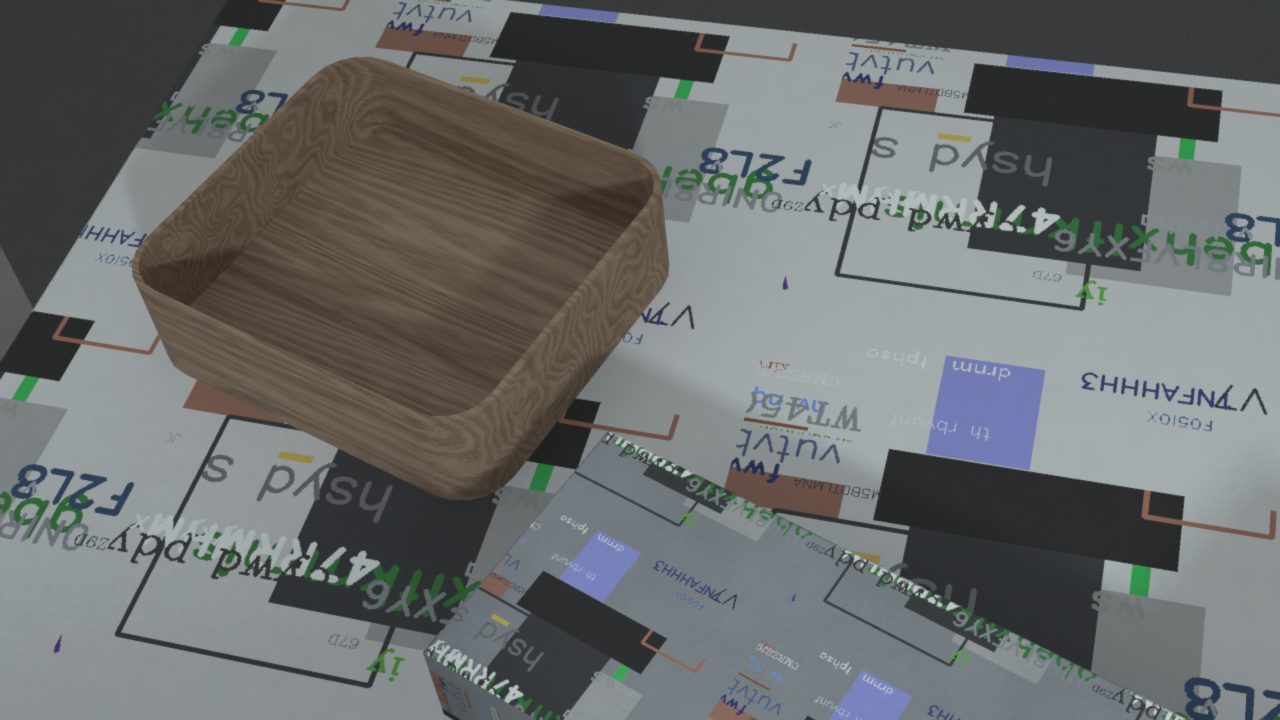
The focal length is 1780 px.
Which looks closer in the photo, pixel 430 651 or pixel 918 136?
pixel 430 651

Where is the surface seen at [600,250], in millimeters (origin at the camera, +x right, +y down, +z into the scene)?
(-13, -35, 568)

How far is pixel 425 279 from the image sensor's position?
566 millimetres

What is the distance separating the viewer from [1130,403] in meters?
0.516

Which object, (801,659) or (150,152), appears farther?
(150,152)

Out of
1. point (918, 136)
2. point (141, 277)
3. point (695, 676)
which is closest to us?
point (695, 676)

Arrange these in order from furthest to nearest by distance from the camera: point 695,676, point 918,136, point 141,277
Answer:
1. point 918,136
2. point 141,277
3. point 695,676

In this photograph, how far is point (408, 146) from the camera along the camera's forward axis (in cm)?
60.6

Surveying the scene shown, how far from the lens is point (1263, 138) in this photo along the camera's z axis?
0.579 meters

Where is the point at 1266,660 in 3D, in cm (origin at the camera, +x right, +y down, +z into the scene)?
(16.1, 7.7, 46.0)

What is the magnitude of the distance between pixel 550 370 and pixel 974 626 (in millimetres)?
146

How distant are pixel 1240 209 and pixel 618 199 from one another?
0.641ft

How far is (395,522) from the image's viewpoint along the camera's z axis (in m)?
0.510

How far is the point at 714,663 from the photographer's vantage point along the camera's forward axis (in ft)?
1.425

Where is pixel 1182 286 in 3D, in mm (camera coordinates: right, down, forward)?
(165, -22, 542)

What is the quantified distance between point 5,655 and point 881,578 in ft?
0.792

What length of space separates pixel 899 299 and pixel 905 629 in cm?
14.1

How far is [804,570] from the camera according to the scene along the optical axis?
17.69 inches

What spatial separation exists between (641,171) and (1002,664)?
0.645 feet

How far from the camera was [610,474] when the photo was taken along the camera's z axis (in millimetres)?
473

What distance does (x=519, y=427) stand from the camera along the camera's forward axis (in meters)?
0.508

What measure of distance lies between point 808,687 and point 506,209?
0.218 meters

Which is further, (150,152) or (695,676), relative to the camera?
(150,152)
